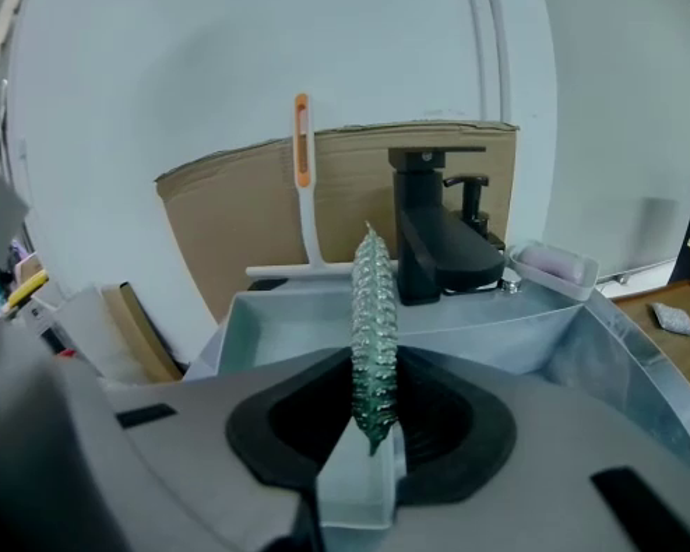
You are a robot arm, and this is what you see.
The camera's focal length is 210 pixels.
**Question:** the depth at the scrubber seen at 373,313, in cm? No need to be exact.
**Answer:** The camera is 10 cm from the scrubber seen at 373,313.

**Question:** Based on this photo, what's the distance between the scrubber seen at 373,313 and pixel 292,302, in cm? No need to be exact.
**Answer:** About 14 cm apart.

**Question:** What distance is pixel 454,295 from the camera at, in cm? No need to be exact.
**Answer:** Maybe 23 cm.

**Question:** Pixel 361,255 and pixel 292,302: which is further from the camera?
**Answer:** Pixel 292,302 is deeper.

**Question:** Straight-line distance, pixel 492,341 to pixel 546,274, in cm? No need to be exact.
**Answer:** Just about 12 cm.

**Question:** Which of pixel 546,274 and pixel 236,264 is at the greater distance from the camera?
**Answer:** Pixel 236,264, I'd say.

